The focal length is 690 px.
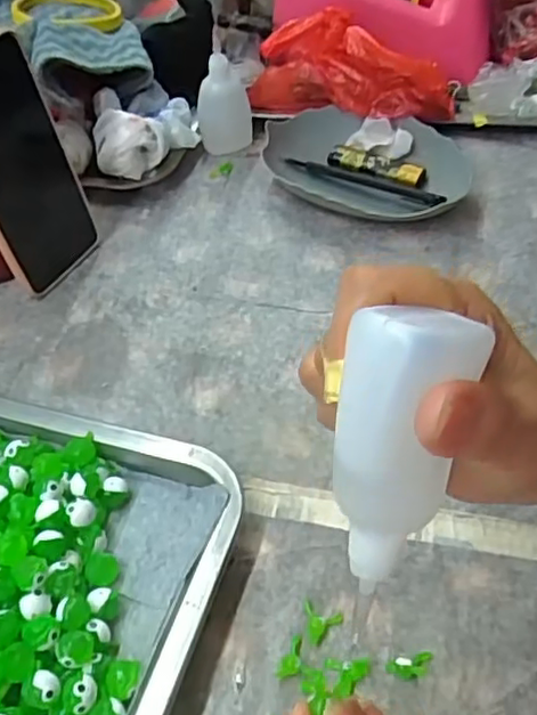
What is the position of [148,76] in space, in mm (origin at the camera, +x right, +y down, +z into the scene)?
(-96, -226, 551)

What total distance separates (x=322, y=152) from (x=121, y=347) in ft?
0.814

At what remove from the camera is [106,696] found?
0.298 metres

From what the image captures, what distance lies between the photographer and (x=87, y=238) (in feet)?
1.724

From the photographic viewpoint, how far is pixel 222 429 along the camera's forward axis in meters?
0.405

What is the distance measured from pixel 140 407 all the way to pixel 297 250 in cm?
17.0

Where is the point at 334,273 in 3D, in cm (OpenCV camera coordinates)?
(4.7, -6.0, 48.8)

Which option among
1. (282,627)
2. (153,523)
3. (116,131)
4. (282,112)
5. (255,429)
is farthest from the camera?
(282,112)

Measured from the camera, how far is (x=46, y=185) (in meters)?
0.624

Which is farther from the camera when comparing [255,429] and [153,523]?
[255,429]

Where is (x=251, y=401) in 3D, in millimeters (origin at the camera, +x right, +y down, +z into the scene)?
(-10, 27, 416)

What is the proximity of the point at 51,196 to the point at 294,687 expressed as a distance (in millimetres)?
461

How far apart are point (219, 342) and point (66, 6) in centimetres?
38.3

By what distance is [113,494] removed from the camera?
1.194ft

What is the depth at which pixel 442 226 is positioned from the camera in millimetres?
507

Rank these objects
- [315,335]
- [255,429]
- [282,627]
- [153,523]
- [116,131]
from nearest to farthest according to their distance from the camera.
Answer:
[282,627] → [153,523] → [255,429] → [315,335] → [116,131]

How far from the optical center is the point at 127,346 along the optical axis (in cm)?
45.2

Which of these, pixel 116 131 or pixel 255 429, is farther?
pixel 116 131

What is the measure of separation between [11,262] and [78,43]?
195 millimetres

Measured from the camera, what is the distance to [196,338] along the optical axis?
0.452 meters

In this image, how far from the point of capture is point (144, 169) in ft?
1.783

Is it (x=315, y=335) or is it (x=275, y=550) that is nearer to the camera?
(x=275, y=550)

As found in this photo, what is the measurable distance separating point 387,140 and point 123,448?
0.333 meters
